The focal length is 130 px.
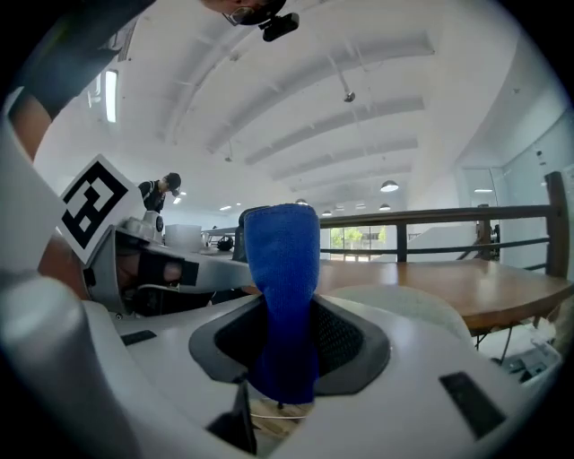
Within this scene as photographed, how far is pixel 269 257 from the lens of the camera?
3.69 inches

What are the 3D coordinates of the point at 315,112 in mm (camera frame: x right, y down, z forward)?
(615, -2648, 2506)

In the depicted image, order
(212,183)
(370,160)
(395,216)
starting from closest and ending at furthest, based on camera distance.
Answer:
1. (395,216)
2. (370,160)
3. (212,183)

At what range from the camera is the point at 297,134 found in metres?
3.26

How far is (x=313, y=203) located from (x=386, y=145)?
4260 mm

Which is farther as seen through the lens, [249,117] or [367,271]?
[249,117]

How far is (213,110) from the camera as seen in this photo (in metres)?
2.12

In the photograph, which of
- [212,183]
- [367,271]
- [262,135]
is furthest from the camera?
[212,183]

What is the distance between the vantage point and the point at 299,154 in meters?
3.95

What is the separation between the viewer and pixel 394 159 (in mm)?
3399

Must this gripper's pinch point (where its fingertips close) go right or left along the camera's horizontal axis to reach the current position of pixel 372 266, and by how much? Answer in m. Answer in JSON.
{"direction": "right", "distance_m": 0.406}

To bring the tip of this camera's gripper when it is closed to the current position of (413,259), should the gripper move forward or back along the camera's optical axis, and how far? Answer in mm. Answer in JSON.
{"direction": "forward", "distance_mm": 510}

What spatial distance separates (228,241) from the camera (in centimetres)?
126.5

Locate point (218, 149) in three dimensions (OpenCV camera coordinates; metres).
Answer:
(-1.972, -2.261, 3.289)

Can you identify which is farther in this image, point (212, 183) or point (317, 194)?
point (317, 194)

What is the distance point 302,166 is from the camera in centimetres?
460.9

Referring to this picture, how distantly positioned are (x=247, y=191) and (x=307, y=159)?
3.08 metres

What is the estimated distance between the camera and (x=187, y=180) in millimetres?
4485

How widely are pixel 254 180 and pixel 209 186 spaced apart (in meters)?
1.96

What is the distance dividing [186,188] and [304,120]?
5403 mm

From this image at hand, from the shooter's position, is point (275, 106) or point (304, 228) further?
point (275, 106)

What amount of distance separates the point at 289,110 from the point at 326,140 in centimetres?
133.8

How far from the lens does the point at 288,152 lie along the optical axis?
385.4 cm

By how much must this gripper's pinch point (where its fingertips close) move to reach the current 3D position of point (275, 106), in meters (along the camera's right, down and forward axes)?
(-0.248, -2.596, 2.140)

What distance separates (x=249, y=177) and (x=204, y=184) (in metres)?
1.92

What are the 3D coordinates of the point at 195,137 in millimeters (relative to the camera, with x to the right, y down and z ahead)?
(-2374, -2360, 2723)

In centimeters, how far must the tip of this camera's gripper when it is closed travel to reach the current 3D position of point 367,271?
53.4
